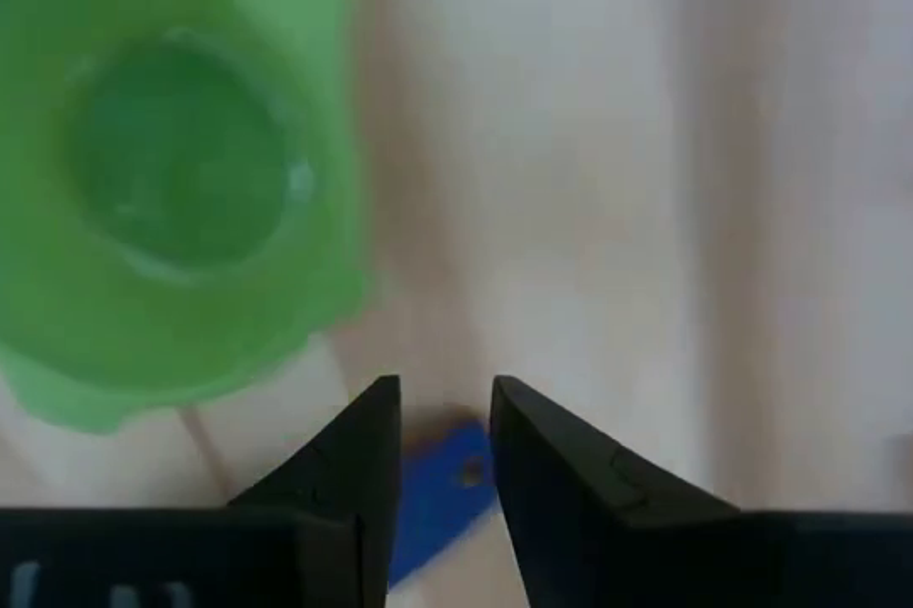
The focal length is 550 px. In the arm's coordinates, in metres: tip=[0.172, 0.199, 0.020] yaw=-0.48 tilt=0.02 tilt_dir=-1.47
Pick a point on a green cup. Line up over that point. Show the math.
Green cup: at (120, 188)
Going straight down, the gripper lands at: (439, 343)
Error right in the picture ≈ -0.068 m
Error up in the picture ≈ 0.039 m
Picture right, in the arm's axes = (cos(yaw), sin(yaw)) = (cos(-0.48), sin(-0.48)) = (0.887, -0.462)
Picture up, in the arm's axes = (-sin(yaw), cos(yaw)) = (0.462, 0.887)
Move = error right × picture right + error up × picture up = -0.068 × (0.887, -0.462) + 0.039 × (0.462, 0.887) = (-0.042, 0.066) m
Goal = tip + move = (0.172, 0.199) + (-0.042, 0.066) = (0.130, 0.265) m
Length of the move = √((-0.042)² + 0.066²) = 0.078 m
Lined up already (within 0.02 m)? 0.078 ≥ 0.02, so no
